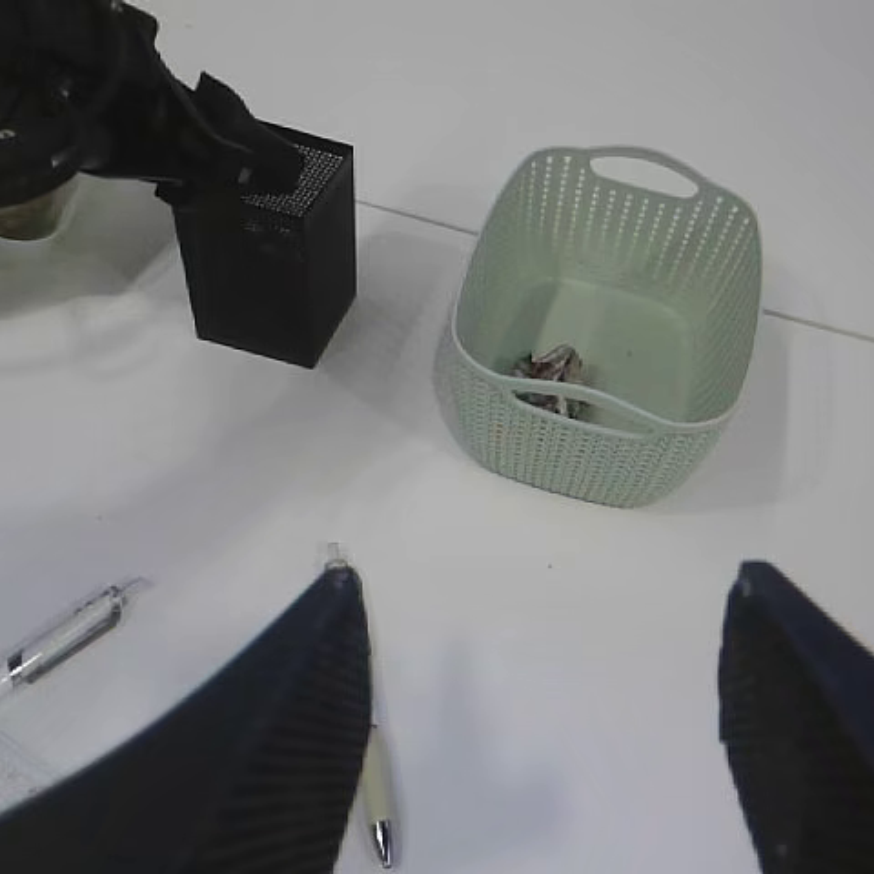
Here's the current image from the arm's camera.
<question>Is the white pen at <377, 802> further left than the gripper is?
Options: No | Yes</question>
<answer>Yes</answer>
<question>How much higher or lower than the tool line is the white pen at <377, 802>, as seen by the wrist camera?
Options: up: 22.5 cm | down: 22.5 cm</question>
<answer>down: 22.5 cm</answer>
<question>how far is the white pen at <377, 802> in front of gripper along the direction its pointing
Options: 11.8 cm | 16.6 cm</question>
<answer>16.6 cm</answer>
